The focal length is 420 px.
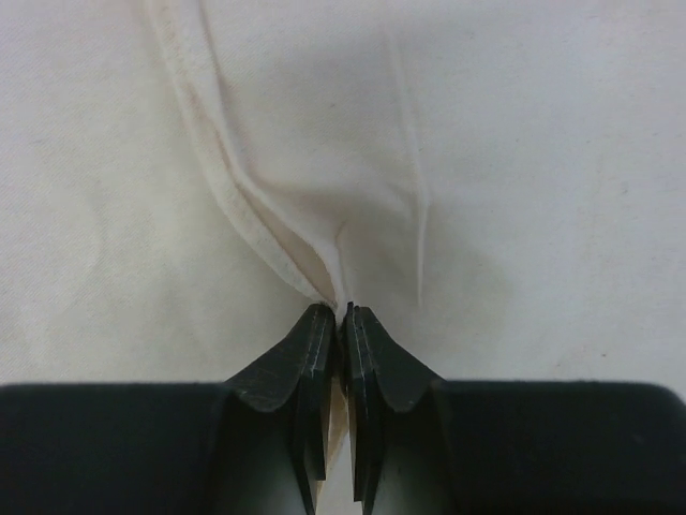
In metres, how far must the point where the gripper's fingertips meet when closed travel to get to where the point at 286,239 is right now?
0.03

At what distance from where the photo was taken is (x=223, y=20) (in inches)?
5.14

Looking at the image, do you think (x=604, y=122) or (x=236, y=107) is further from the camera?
(x=604, y=122)

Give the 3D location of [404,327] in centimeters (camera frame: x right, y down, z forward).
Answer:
(2.6, 2.9, 17.2)

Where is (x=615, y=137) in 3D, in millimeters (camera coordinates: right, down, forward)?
(113, -48, 171)

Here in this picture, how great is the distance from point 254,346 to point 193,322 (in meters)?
0.02

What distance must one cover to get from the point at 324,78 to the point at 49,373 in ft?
0.46

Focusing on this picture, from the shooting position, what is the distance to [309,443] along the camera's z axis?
0.228 feet

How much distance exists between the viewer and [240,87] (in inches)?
5.37

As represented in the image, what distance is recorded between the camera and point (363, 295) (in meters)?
0.16

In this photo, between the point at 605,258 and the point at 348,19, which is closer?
the point at 348,19

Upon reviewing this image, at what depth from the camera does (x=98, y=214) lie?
0.448 ft

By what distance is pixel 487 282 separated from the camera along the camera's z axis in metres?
0.17

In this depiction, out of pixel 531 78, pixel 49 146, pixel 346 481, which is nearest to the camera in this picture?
pixel 49 146

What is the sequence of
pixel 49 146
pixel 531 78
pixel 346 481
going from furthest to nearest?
pixel 346 481 > pixel 531 78 > pixel 49 146

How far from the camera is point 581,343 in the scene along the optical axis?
0.637 feet

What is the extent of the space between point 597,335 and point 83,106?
226mm

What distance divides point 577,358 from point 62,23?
0.775ft

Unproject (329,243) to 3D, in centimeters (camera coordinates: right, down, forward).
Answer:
(-0.4, -0.5, 15.5)

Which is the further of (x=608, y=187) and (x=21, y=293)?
(x=608, y=187)

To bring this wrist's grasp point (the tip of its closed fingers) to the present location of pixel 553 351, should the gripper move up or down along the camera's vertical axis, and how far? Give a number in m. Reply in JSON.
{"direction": "down", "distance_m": 0.025}

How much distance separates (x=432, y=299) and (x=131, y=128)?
0.410 feet

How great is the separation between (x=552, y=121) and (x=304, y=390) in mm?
146

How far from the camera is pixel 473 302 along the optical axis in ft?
0.58

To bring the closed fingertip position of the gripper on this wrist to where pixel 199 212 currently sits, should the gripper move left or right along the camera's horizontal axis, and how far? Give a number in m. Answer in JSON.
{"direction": "left", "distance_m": 0.045}

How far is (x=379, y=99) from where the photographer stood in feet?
0.48

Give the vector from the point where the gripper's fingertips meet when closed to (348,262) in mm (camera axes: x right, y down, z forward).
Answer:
(6, -16, 10)
